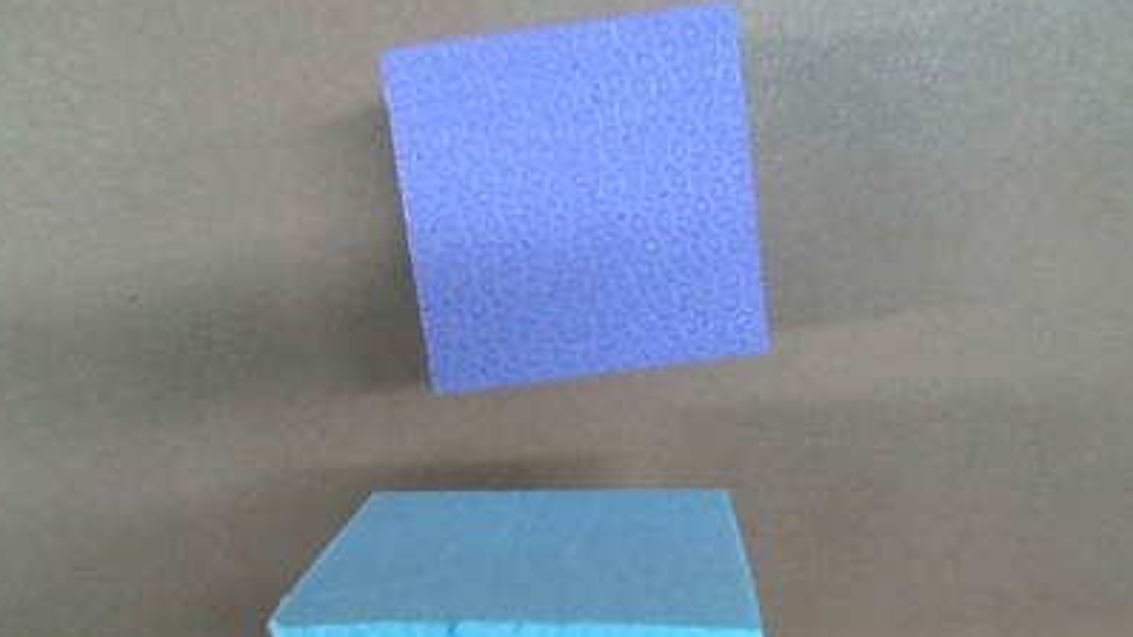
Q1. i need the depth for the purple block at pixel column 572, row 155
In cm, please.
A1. 17.8

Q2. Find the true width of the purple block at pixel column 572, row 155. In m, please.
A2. 0.057

